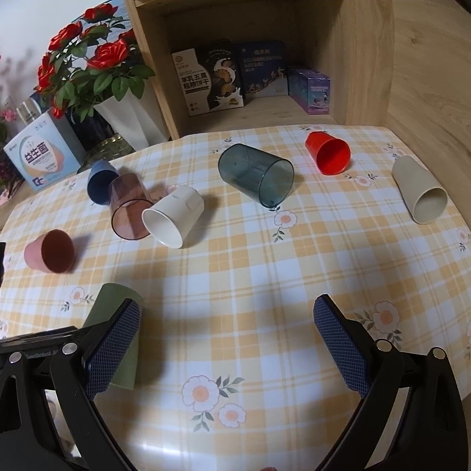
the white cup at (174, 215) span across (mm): 54
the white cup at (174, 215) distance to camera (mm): 259
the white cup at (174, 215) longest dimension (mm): 85
